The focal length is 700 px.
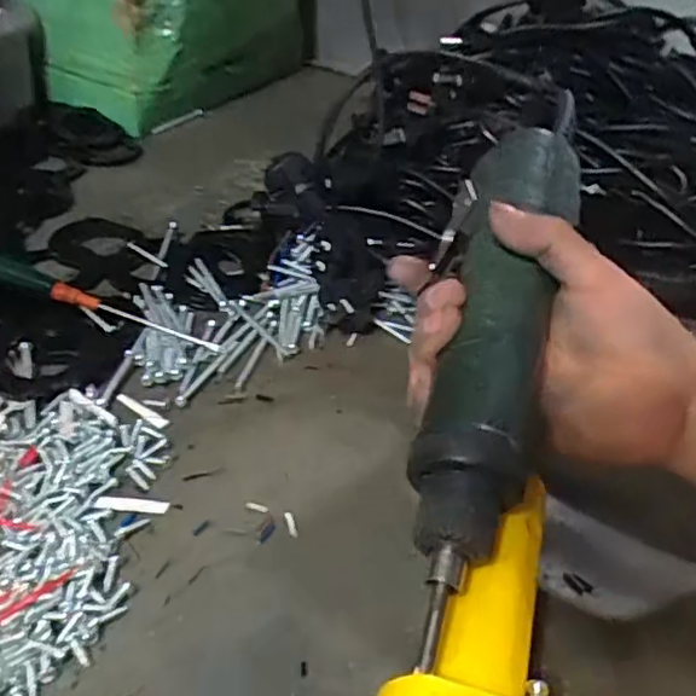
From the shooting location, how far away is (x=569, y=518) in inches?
12.87

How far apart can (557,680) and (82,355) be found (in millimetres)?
283

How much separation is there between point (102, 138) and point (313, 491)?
485mm

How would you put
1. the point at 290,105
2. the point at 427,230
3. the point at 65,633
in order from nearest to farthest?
the point at 65,633 < the point at 427,230 < the point at 290,105

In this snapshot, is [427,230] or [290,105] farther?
[290,105]

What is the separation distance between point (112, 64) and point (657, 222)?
1.779 feet

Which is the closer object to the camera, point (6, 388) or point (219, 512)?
point (219, 512)

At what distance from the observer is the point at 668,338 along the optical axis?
0.914 ft

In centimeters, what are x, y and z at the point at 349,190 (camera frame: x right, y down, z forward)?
(0.1, -11.2, 49.9)

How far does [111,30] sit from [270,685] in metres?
0.69

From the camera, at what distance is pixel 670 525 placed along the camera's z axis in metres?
0.32

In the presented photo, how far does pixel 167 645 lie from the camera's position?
0.26 m

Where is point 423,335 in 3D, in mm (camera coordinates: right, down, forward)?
(30, -5, 282)

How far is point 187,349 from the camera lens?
0.40 meters

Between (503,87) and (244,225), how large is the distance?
24.6 cm

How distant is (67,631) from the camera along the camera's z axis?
0.855 ft

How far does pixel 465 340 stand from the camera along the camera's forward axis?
0.27 m

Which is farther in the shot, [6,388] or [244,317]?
[244,317]

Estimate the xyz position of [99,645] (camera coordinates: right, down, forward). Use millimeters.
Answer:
(-92, 110, 260)

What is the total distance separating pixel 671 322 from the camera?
0.28 metres

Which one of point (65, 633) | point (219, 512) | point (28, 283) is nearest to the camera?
point (65, 633)

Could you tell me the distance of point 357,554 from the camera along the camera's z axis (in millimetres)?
303

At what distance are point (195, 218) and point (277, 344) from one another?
0.638 feet
